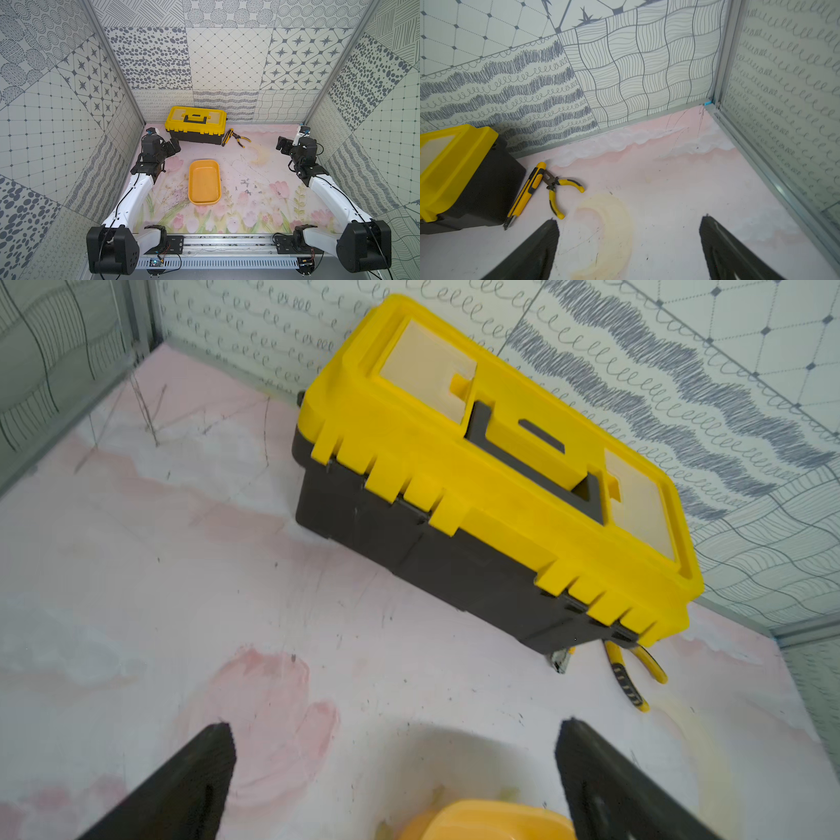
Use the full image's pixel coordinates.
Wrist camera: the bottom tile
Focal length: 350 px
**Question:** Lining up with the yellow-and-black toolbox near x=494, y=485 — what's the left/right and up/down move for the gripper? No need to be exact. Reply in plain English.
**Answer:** 69 mm right and 15 mm up, then it's aligned.

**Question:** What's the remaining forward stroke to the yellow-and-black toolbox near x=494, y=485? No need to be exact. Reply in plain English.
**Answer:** Around 173 mm to go.

